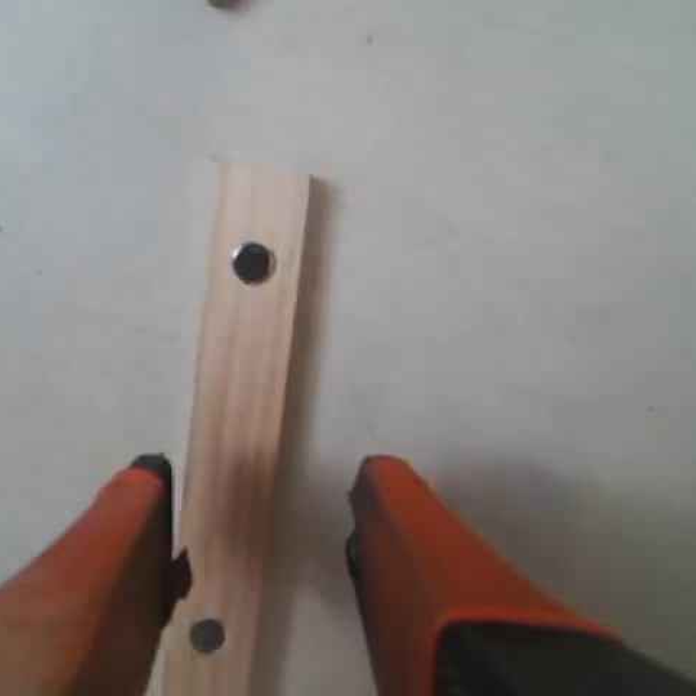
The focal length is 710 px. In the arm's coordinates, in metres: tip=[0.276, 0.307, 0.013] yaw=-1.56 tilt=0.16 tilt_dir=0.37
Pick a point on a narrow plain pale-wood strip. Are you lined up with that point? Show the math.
Narrow plain pale-wood strip: pixel (242, 361)
Spot straight below the gripper: (272, 476)
Gap right in the picture ~ -0.007 m
Gap up in the picture ~ 0.021 m
Picture right, in the arm's axes = (cos(yaw), sin(yaw)) = (cos(-1.56), sin(-1.56)) = (0.011, -1.000)
Picture up, in the arm's axes = (-sin(yaw), cos(yaw)) = (1.000, 0.011)
Move = gap right * picture right + gap up * picture up = -0.007 * (0.011, -1.000) + 0.021 * (1.000, 0.011) = (0.021, 0.007) m
Goal = tip + move = (0.276, 0.307) + (0.021, 0.007) = (0.297, 0.314) m
Length of the move = sqrt(0.021**2 + 0.007**2) = 0.022 m
Lined up (within 0.02 m)? 0.022 >= 0.02, so no
